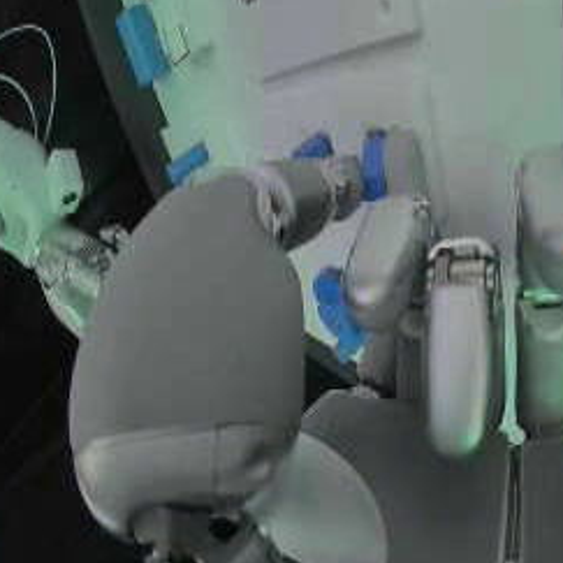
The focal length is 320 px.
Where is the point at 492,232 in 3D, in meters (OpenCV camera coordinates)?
(0.090, -0.014, 0.115)

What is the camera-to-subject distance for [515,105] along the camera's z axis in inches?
3.17

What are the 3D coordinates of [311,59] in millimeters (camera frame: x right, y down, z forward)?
(12, -82, 130)

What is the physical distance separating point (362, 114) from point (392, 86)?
2.0 centimetres

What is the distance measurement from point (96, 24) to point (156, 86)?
243mm

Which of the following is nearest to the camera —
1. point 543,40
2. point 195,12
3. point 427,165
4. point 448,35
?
point 543,40

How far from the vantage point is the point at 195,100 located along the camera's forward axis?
0.821 feet

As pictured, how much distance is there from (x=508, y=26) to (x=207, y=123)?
0.23 metres

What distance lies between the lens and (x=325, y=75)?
13.7cm

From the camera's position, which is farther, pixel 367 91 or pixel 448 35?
pixel 367 91

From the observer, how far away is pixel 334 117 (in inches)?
5.72

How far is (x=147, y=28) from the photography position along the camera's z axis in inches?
9.11

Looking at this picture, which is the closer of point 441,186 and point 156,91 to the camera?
point 441,186

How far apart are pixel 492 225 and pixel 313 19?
0.11 m

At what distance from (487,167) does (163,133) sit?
1.107 feet

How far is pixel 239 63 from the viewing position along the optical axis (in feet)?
0.59

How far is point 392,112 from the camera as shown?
0.12 metres

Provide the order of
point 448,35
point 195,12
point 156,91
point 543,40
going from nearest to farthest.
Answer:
point 543,40 < point 448,35 < point 195,12 < point 156,91

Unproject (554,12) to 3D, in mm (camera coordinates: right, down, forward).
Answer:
(80, -62, 55)

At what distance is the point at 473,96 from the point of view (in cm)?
9.1

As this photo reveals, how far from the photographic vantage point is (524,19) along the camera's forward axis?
6.3cm

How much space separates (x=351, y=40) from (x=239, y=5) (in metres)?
0.08

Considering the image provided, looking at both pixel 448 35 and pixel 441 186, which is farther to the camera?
pixel 441 186
